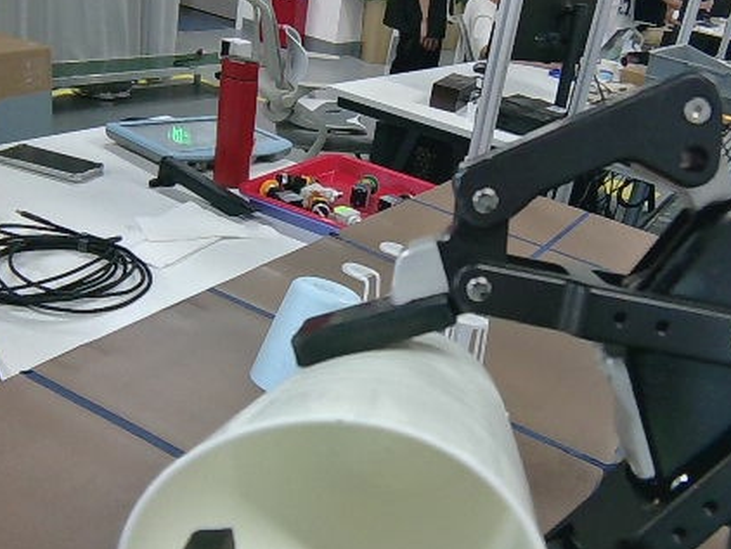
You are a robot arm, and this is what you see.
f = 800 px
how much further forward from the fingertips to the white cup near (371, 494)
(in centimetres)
That'd be 2.0 centimetres.
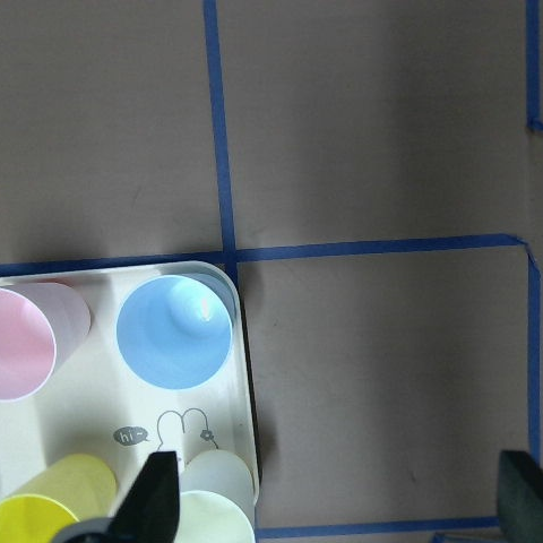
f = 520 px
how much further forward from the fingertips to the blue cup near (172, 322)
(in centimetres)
That'd be 25.6 centimetres.
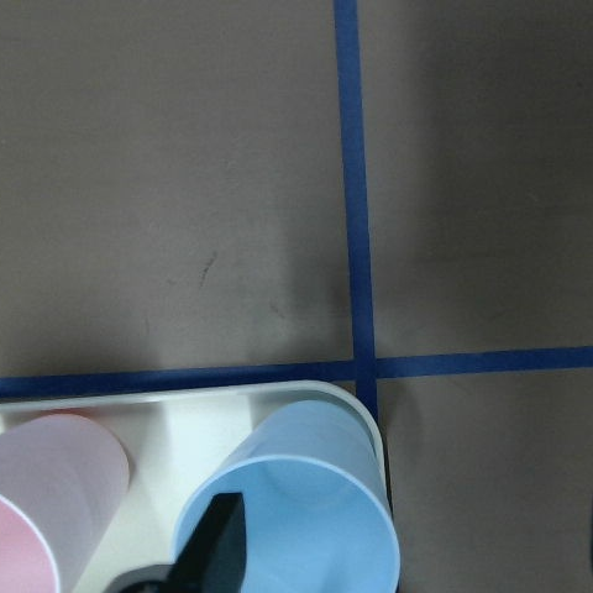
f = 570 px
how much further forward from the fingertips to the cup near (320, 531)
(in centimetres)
That'd be 9.2 centimetres.
